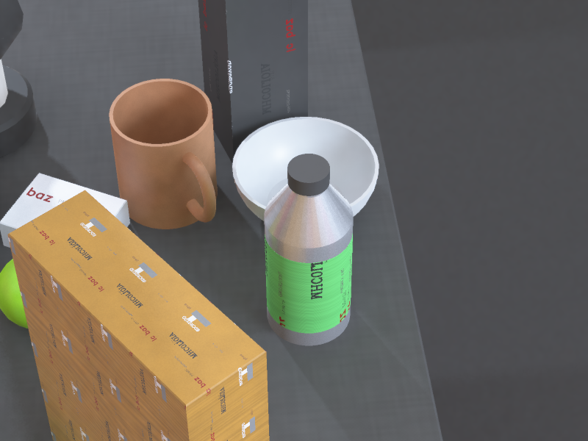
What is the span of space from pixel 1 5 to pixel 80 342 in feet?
1.386

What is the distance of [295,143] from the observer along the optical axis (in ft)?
3.959

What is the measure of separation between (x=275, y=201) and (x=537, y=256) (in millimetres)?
1050

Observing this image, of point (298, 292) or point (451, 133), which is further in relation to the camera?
point (451, 133)

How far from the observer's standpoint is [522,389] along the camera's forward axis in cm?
183.9

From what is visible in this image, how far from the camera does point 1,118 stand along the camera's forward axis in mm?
1216

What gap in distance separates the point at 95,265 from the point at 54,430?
206 millimetres

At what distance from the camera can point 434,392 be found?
1.837m

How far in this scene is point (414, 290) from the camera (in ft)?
6.431

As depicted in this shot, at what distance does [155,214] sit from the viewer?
116.0 cm

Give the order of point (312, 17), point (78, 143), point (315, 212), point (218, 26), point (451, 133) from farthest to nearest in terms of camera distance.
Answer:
point (451, 133) > point (312, 17) > point (78, 143) > point (218, 26) > point (315, 212)

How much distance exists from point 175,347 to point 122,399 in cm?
7.1

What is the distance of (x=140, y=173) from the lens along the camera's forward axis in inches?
44.50

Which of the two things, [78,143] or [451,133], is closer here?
[78,143]

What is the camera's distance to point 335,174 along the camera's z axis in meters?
1.202

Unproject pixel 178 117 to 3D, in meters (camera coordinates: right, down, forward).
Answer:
(-0.097, -0.087, 1.187)

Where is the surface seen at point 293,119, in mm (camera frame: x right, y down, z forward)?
(0, -86, 1196)
